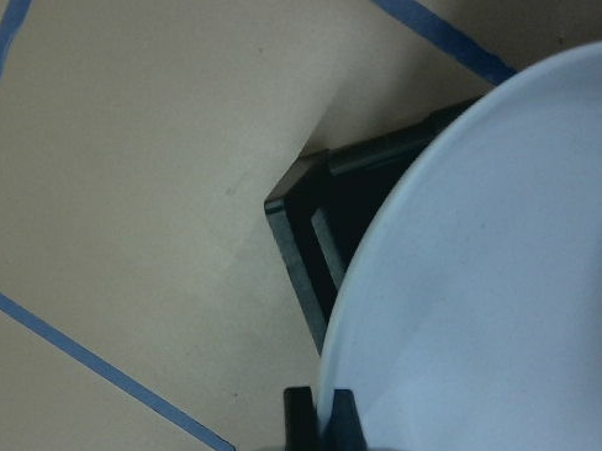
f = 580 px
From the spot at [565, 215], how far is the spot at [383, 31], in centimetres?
roughly 11 centimeters

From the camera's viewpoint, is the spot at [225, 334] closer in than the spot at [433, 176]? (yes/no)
no

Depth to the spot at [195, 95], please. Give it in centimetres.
roughly 26 centimeters

